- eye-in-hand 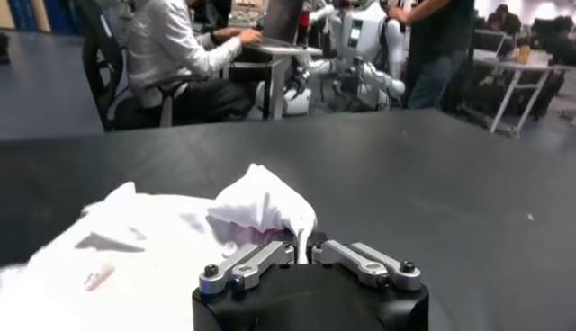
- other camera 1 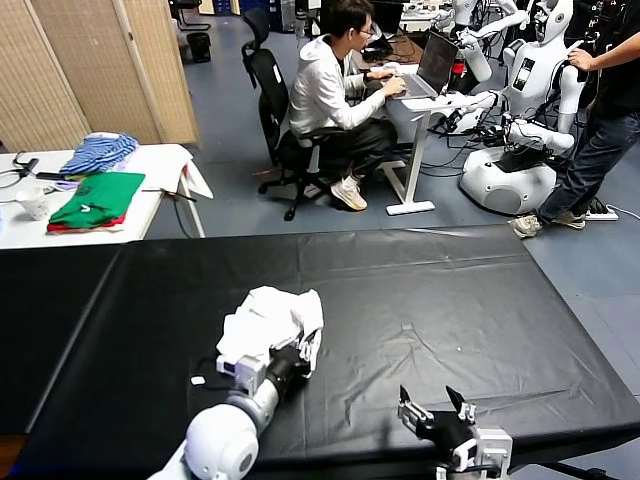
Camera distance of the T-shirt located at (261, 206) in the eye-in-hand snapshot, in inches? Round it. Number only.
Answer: 11
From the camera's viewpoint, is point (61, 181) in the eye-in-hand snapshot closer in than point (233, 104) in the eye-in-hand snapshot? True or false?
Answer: true
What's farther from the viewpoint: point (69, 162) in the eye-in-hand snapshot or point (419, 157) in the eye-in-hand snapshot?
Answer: point (419, 157) in the eye-in-hand snapshot
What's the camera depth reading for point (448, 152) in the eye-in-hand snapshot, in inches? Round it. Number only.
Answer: 21
